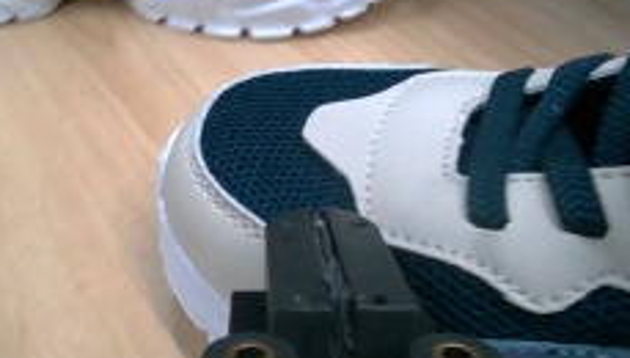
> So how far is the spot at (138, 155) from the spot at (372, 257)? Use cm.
11.7 cm
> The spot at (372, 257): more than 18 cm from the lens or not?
no
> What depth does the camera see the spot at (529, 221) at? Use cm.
11.3 cm
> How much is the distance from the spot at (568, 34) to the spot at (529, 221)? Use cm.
14.7 cm
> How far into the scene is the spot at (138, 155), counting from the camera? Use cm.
18.6 cm
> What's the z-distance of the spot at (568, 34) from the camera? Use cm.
23.5 cm
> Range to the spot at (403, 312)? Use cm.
7.8 cm
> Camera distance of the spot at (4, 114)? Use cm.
19.7 cm
